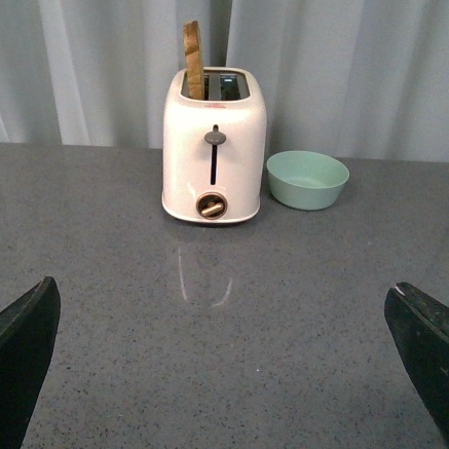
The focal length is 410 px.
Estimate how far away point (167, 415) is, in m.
0.329
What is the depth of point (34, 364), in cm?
8.7
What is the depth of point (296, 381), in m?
0.356
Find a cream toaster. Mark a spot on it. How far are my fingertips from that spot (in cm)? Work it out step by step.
Where the fingertips would meet: at (218, 294), depth ≈ 10.2 cm
Cream toaster: at (214, 136), depth ≈ 45.4 cm
Ahead = object depth − fingertip depth = 45.4 − 10.2 = 35.2 cm
Right of the fingertips ≈ 2.6 cm
Down from the fingertips ≈ -10.1 cm
Total distance = √(ahead² + right² + down²) = √(35.2² + 2.6² + (-10.1)²) = 36.7 cm
